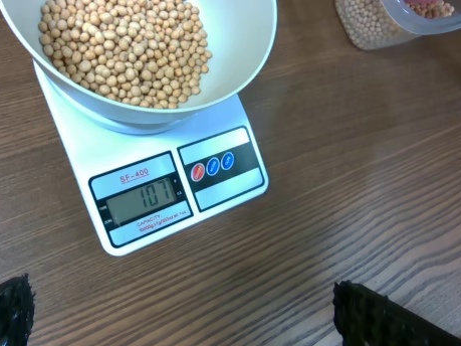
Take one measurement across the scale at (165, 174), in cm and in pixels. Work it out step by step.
Physical span ≈ 15.0 cm
Opposite edges: (70, 162), (238, 98)
Span in the image = √((238 - 70)² + (162 - 98)²) = 180 px
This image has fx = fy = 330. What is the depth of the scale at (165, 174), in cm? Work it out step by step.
Distance = focal length · physical span / span in the image = 330 · 15.0 / 180 = 27.5 cm
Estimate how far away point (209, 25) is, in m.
0.26
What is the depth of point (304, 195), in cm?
31.7
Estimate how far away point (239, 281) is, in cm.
28.1
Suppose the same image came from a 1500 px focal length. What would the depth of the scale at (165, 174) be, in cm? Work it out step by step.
Distance = focal length · physical span / span in the image = 1500 · 15.0 / 180 = 125.0 cm
